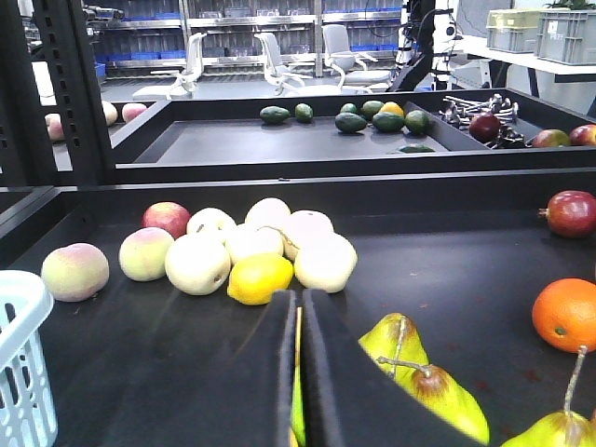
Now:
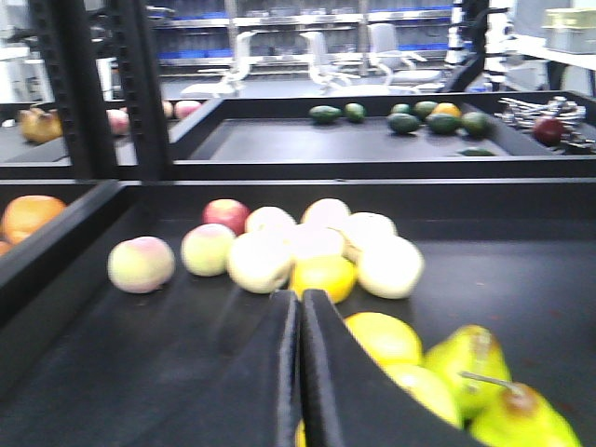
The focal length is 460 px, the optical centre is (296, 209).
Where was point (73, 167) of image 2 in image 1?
[5, 174]
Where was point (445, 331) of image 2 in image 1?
[376, 320]
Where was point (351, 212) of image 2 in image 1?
[292, 211]
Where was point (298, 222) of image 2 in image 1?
[239, 222]
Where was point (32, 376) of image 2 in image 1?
out of view
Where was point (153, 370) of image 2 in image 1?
[84, 377]
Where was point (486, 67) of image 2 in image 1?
[433, 66]
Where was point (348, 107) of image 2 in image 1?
[297, 107]
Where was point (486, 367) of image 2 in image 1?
[405, 352]
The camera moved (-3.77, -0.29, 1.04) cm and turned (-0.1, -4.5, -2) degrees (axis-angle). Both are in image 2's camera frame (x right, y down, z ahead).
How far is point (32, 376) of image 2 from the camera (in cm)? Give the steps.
Match in image 1: out of view, so can't triangulate
Depth by eye ≈ 49.9 cm
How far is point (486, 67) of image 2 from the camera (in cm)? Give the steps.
Match in image 1: (433, 66)
Lens distortion: small
Corrected for the turn = (433, 66) rotated by (0.1, 4.5, 2) degrees = (479, 67)
Parallax in x = 479 − 486 = -7 px, too small to triangulate
Depth by eye ≈ 232.4 cm
